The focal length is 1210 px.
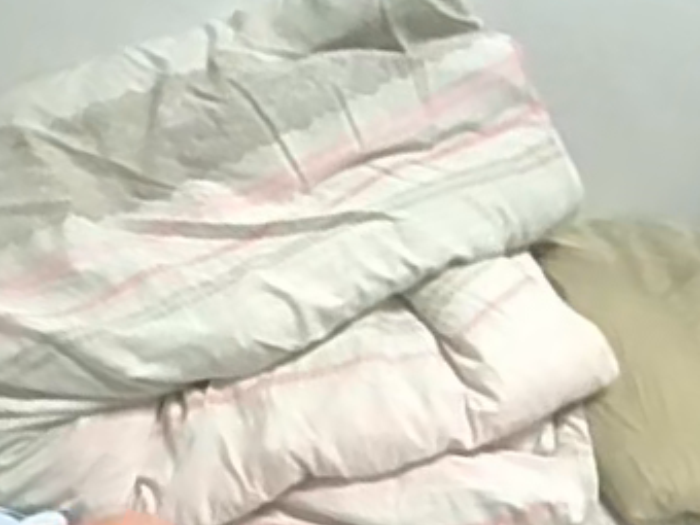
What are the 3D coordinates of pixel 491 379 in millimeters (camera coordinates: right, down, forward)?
(148, 124, 1269)

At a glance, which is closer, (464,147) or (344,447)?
(344,447)

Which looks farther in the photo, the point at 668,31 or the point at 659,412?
the point at 668,31

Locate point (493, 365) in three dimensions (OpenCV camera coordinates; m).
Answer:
(0.151, 0.109, 1.274)

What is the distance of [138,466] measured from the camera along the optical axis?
1257 millimetres

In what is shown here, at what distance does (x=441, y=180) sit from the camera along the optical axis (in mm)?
1378

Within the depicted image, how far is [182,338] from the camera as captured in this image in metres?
1.237

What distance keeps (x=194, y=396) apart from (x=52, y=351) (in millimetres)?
154

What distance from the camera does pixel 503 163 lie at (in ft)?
4.631

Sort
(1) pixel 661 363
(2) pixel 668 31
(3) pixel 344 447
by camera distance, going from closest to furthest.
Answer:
(3) pixel 344 447
(1) pixel 661 363
(2) pixel 668 31

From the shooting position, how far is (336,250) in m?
1.296

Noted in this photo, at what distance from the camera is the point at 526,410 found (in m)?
1.267

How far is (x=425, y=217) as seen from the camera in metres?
1.331

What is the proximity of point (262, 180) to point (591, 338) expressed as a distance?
40.2 cm

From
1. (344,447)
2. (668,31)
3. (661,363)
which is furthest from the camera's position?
(668,31)

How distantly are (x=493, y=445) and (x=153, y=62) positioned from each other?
1.907 ft

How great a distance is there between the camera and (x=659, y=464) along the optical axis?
1.267 meters

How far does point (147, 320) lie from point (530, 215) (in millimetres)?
456

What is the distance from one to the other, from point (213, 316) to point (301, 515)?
232 millimetres

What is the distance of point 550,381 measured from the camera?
126.8cm

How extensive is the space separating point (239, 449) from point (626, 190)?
2.368ft

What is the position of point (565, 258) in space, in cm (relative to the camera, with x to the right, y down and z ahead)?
(26.8, -0.5, 150.9)

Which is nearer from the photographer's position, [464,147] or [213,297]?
[213,297]
